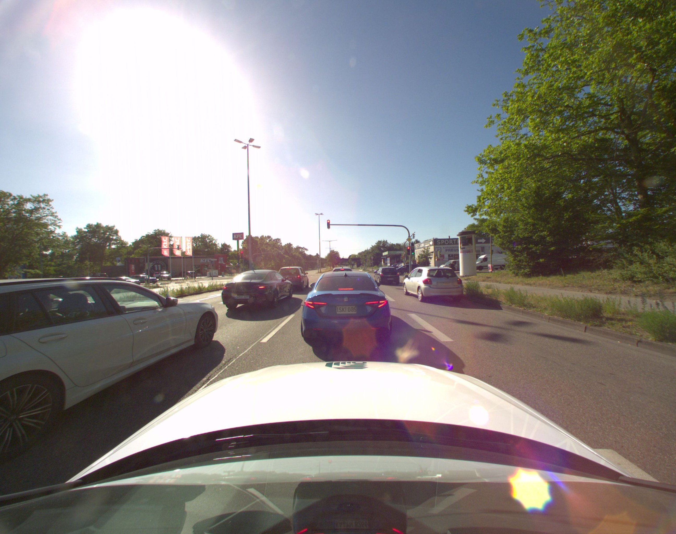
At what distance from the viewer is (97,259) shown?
72.9 m

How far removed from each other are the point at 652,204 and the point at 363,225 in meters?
17.9

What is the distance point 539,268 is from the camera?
1435 cm

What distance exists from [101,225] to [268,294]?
102646mm

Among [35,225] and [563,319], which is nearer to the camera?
[563,319]

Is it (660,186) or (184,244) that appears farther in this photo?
(184,244)

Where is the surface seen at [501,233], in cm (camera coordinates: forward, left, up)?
(1582, -996, 196)

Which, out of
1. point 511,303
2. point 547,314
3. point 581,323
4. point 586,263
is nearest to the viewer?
point 581,323

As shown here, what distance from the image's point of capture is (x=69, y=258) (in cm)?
7513

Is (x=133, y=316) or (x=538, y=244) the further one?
(x=538, y=244)

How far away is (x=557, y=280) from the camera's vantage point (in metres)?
12.3

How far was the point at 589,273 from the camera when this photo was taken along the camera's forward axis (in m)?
11.9

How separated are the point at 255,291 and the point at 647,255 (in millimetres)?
14630

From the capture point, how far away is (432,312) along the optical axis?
814cm

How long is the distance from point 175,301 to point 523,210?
19362mm

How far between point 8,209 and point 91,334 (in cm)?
3113

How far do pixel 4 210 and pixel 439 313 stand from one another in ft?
109

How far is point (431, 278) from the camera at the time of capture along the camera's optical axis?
10340mm

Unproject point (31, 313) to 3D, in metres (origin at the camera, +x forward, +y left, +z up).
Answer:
(3.25, 4.00, -0.61)

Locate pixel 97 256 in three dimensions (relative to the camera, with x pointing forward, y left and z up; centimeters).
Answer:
(7418, 7181, 262)

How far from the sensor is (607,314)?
6.23 m

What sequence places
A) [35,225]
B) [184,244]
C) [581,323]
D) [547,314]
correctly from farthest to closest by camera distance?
[184,244] → [35,225] → [547,314] → [581,323]

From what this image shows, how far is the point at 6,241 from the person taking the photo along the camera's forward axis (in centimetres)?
1867
